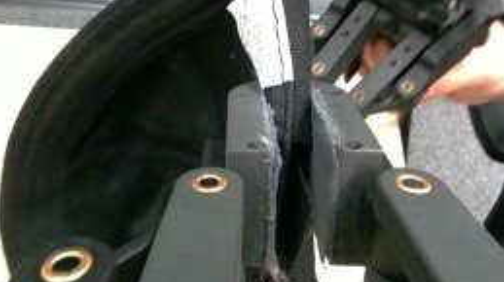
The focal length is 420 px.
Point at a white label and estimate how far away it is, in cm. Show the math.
Location: (257, 6)
Edge pixels: (240, 30), (284, 22)
Span in pixels = sqrt((284 - 240)^2 + (30 - 22)^2) = 45 px
Real span: about 1.1 cm
Depth = focal length * real span / span in pixels = 420 * 1.1 / 45 = 10.3 cm
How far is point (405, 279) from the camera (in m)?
0.063
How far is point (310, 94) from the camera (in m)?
0.101
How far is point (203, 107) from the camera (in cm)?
16.3
